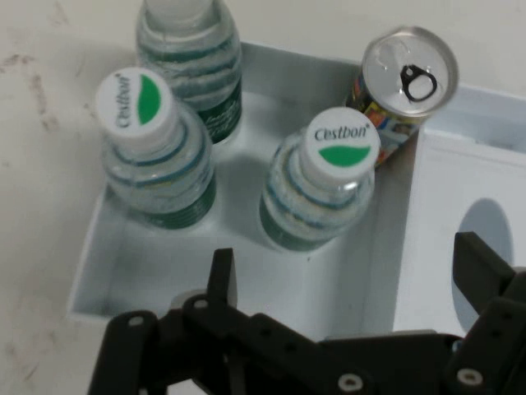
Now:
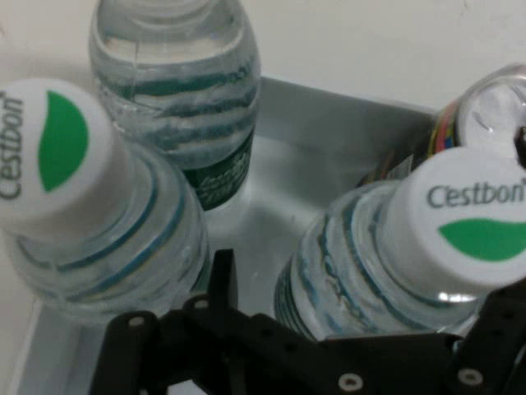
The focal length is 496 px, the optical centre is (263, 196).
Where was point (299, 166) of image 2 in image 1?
[280, 114]
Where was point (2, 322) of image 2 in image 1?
[68, 227]
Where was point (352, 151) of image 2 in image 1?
[318, 101]
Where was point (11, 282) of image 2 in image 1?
[73, 199]
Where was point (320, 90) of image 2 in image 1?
[286, 52]
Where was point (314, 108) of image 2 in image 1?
[284, 66]
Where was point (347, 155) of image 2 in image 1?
[315, 105]
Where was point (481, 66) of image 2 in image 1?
hidden
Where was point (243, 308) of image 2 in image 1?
[239, 216]
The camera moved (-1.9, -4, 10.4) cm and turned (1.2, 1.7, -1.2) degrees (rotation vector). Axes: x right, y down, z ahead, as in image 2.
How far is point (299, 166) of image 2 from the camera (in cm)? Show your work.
Match in image 1: (280, 114)
Lens distortion: small
Corrected for the turn = (280, 114) rotated by (-1.2, -1.7, 1.2) degrees = (267, 125)
Shift in y = 125 − 166 = -41 px
Pixels from centre = 125 − 196 = -71 px
Depth = (focal length × move down − pixels from centre × move ahead) ÷ shift = (496 × (-4) − (-71) × 10.4) ÷ (-41) = (-1984 − (-738.4)) ÷ (-41) = -1245.6 ÷ (-41) = 30.4 cm
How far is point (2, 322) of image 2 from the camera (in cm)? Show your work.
Match in image 1: (68, 227)
Lens distortion: small
Corrected for the turn = (68, 227) rotated by (-1.2, -1.7, 1.2) degrees = (50, 234)
Shift in y = 234 − 322 = -88 px
Pixels from centre = 234 − 196 = 38 px
Depth = (focal length × move down − pixels from centre × move ahead) ÷ shift = (496 × (-4) − 38 × 10.4) ÷ (-88) = (-1984 − 395.2) ÷ (-88) = -2379.2 ÷ (-88) = 27.0 cm
